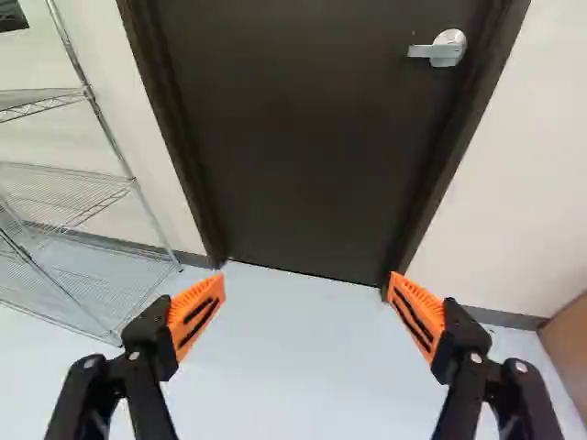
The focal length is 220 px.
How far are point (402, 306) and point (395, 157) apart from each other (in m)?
0.717

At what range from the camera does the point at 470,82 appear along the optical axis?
565 millimetres

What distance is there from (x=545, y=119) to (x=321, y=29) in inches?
25.81

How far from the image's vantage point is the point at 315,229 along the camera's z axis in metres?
1.058

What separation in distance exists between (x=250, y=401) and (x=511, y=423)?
94.5 centimetres

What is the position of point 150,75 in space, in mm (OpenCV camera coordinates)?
(-489, -501, 699)

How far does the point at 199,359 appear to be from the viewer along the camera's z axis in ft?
2.974

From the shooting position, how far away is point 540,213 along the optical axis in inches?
28.69

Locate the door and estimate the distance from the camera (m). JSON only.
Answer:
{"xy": [294, 137], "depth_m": 0.786}

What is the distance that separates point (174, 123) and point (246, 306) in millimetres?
865

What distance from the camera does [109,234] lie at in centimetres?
132.5

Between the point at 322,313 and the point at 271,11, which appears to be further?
the point at 322,313

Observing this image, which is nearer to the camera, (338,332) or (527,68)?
(527,68)

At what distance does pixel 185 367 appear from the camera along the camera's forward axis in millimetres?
883

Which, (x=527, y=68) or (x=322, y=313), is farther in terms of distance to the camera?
(x=322, y=313)

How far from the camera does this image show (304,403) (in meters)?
0.804

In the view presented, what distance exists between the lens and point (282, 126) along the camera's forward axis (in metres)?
0.774

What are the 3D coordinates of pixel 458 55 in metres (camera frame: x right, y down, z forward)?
(0.402, -0.447, 0.546)
